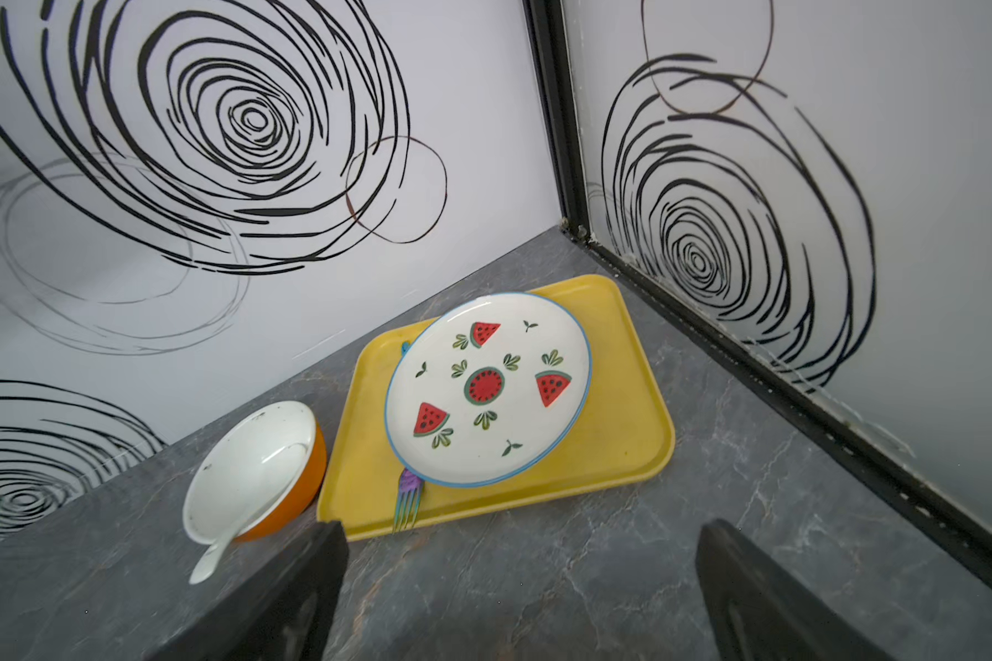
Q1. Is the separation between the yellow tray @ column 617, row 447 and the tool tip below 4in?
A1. Nope.

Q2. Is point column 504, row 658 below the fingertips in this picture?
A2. Yep.

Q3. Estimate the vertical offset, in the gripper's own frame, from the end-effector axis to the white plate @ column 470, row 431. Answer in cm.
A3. 13.9cm down.

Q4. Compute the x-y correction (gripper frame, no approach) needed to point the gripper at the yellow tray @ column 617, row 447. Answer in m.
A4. 0.076m right, 0.124m down.

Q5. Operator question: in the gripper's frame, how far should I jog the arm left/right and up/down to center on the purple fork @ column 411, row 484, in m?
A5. 0.096m left, 0.169m down.

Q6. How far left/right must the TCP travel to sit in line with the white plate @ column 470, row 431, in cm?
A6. 4.7cm left.

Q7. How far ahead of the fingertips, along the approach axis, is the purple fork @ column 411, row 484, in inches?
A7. Approx. 6.6in.

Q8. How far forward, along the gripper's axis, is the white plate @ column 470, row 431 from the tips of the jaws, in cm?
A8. Approx. 19.8cm.

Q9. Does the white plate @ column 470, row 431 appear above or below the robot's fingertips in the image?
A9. Above.

